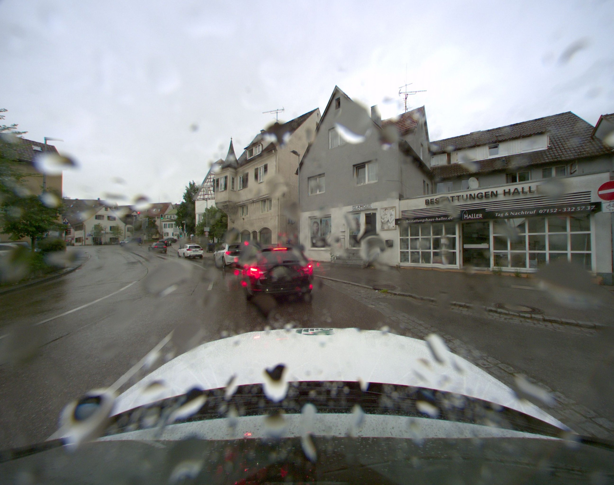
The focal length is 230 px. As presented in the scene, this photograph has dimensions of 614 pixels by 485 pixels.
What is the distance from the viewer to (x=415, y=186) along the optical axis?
15260mm

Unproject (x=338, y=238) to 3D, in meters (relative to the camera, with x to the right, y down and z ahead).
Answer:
(1.78, -0.15, 15.12)

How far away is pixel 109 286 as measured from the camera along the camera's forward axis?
8.86 meters

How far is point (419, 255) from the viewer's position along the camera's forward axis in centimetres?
1126

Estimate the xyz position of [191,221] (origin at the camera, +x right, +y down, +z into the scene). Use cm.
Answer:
(-3601, -581, 6904)

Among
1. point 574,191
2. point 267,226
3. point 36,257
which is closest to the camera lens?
point 574,191

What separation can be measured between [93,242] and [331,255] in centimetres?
7685

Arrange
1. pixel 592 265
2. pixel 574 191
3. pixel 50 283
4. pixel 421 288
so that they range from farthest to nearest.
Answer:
pixel 50 283 → pixel 574 191 → pixel 592 265 → pixel 421 288

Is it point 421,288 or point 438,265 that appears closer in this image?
point 421,288

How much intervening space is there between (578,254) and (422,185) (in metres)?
9.89

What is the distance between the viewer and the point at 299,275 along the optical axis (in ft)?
19.0

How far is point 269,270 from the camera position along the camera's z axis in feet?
18.0

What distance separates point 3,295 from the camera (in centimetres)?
781

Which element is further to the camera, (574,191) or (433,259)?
(433,259)

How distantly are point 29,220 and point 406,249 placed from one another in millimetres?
18137

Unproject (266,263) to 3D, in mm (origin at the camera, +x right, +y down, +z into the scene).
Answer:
(-1093, 539, 5646)

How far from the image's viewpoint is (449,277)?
867 centimetres

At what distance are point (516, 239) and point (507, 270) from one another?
1.42 meters

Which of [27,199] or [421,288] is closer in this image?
[421,288]

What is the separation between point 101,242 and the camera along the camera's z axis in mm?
63937

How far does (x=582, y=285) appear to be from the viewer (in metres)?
7.28

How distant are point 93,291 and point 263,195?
47.2 ft

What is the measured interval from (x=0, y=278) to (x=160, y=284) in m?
5.85
